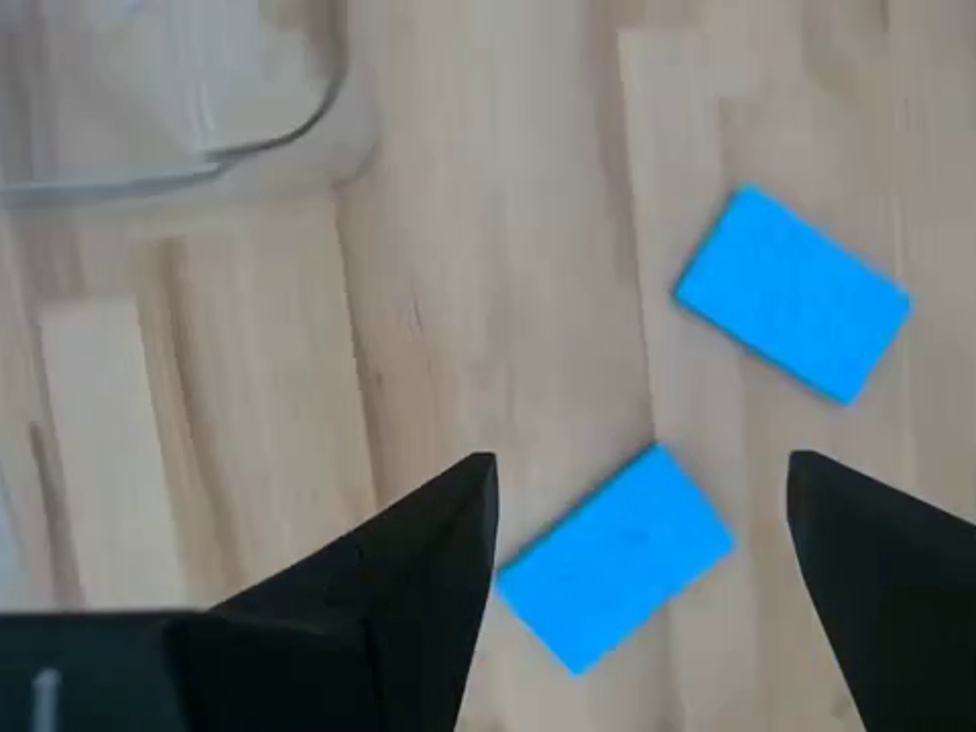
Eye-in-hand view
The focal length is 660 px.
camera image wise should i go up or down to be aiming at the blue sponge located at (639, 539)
Down
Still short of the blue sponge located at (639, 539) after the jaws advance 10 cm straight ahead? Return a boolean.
True
